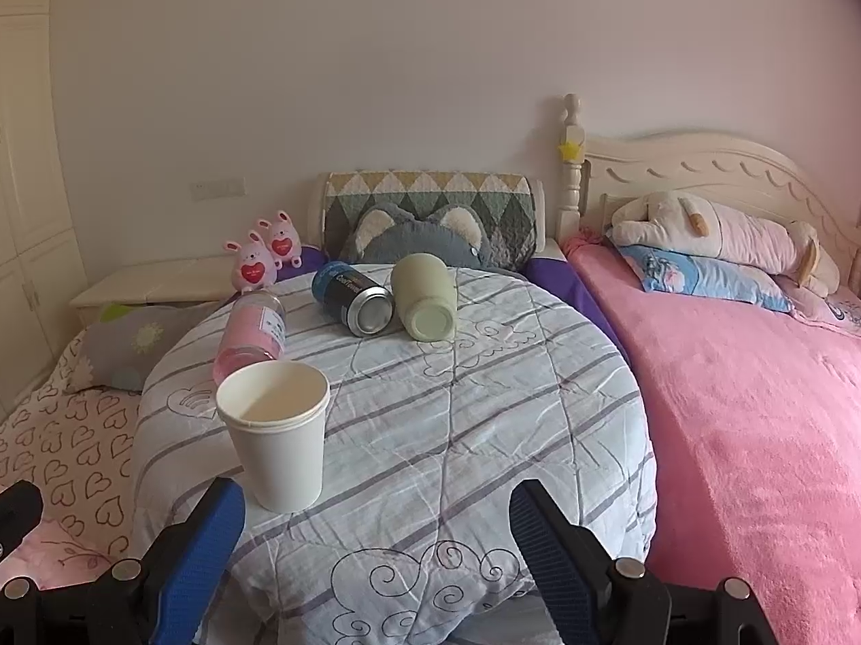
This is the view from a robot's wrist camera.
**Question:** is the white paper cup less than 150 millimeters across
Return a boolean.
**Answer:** true

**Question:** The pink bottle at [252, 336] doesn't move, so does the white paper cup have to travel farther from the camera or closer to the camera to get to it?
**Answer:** farther

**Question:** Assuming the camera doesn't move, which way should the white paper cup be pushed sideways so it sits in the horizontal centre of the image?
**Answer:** right

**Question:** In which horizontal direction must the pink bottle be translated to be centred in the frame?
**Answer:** right

